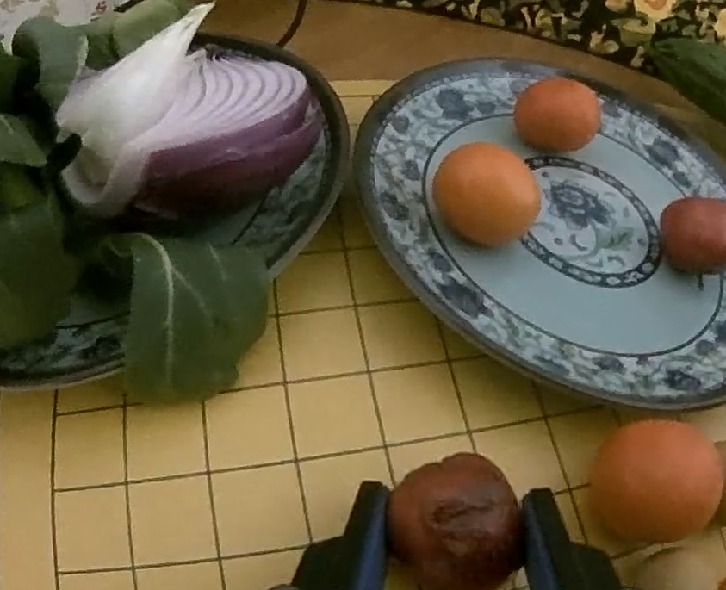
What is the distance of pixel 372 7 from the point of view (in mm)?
304

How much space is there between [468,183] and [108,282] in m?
0.11

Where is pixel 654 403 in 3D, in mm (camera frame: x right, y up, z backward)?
(80, -29, -128)

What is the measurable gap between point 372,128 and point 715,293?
144mm

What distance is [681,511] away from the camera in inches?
3.91

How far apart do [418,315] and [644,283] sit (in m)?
0.09

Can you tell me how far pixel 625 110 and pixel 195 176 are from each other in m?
0.20

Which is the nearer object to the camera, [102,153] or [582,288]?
[102,153]

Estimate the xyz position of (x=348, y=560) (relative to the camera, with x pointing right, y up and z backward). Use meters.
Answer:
(-0.004, -0.046, -0.085)

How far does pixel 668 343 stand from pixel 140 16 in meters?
0.23

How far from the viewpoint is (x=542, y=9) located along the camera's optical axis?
0.931ft

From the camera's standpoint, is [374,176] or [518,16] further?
[518,16]

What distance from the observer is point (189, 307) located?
123 mm

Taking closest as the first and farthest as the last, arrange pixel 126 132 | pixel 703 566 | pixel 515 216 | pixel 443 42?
pixel 703 566
pixel 126 132
pixel 515 216
pixel 443 42

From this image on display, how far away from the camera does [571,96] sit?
0.614 ft

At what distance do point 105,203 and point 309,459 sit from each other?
8.8 centimetres

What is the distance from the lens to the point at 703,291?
0.17 m

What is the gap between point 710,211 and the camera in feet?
0.52

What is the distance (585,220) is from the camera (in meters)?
0.19

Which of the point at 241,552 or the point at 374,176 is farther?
the point at 374,176

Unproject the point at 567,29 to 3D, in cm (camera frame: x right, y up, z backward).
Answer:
(12.2, 17.5, -29.0)

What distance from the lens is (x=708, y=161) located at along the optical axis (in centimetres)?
20.6

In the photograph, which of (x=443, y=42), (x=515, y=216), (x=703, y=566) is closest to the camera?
(x=703, y=566)
